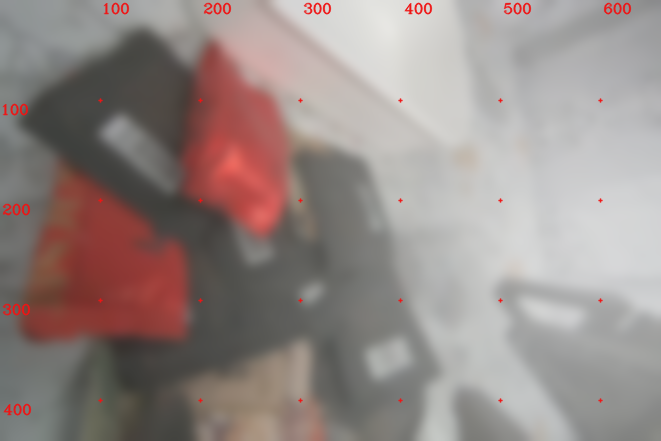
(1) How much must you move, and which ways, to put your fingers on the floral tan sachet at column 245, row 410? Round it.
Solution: Left 0.03 meters, down 0.05 meters, forward 0.03 meters.
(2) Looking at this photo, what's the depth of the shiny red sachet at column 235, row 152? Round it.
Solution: 0.16 meters.
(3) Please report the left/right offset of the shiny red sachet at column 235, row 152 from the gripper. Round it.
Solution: Left 0.04 meters.
